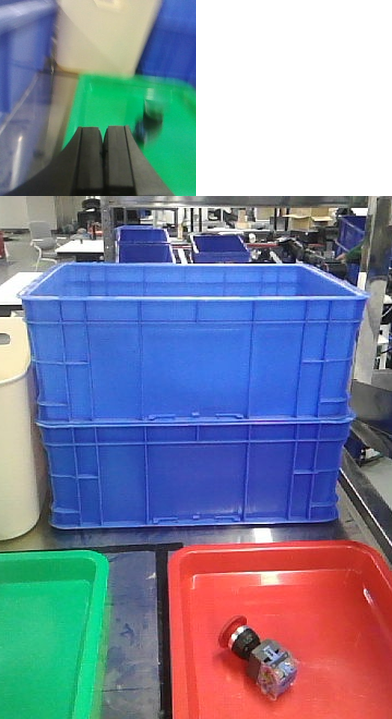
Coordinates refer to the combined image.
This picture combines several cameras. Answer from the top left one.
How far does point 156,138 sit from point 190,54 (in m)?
0.33

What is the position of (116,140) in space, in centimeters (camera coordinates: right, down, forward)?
(0.9, 2.0, 9.6)

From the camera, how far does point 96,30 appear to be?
0.47 m

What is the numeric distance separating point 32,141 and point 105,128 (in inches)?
4.56

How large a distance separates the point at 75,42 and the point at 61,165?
17.45 inches

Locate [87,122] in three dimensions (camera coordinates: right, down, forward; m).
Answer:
(-0.019, 0.042, 0.346)

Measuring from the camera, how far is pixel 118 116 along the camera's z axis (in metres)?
0.38

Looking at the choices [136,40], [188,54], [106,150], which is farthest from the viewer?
[188,54]

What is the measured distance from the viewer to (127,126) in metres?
0.11

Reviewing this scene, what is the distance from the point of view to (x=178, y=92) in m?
0.47

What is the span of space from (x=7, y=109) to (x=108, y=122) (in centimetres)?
16.3

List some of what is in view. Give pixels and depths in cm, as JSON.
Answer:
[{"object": "blurred green button", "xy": [153, 112], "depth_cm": 28.3}, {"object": "blue crate", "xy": [5, 69], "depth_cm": 28.2}]

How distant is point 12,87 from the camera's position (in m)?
0.33

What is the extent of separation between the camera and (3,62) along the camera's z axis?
271 mm

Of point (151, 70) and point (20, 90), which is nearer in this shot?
point (20, 90)

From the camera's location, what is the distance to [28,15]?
0.29 m

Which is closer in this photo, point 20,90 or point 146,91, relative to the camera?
point 20,90
